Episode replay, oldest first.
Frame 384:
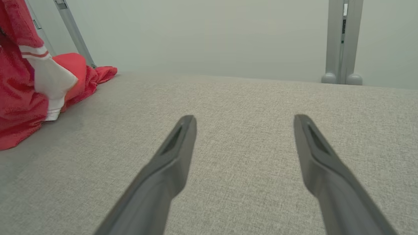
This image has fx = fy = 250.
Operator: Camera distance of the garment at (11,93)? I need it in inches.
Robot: About 14.2 inches.
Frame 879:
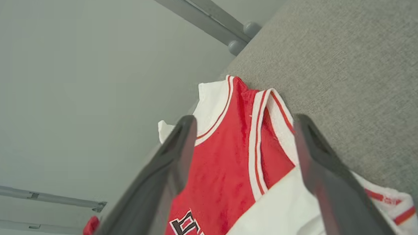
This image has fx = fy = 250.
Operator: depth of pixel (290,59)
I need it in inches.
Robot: About 9.4 inches.
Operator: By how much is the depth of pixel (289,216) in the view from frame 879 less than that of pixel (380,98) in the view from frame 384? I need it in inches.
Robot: 5.7 inches.
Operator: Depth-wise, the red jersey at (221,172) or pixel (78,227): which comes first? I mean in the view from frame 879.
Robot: The red jersey at (221,172).
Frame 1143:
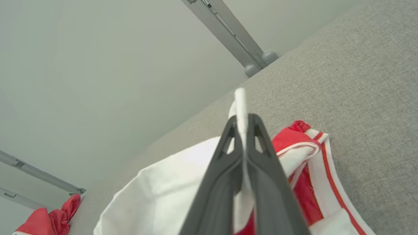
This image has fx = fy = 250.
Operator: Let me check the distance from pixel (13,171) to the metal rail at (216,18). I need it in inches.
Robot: About 39.2 inches.
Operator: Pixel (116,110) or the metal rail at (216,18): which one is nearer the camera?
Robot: The metal rail at (216,18).
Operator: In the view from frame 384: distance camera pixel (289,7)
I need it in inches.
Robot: About 22.8 inches.
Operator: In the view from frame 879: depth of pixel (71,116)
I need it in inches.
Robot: About 30.4 inches.
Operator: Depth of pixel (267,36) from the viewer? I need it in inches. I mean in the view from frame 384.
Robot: About 25.5 inches.
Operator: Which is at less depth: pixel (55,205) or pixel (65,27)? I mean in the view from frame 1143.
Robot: Pixel (65,27).
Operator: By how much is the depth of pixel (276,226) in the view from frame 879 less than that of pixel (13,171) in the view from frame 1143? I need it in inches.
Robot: 34.4 inches.
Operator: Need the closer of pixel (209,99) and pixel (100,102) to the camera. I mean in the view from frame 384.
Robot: Pixel (209,99).
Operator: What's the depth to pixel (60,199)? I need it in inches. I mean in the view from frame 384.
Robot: About 10.5 inches.
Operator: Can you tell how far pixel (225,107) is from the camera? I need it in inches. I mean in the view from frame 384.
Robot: About 13.5 inches.
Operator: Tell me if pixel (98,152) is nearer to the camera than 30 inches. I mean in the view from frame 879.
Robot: Nope.
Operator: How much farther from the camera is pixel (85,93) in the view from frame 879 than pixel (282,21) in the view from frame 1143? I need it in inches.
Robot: 5.0 inches.
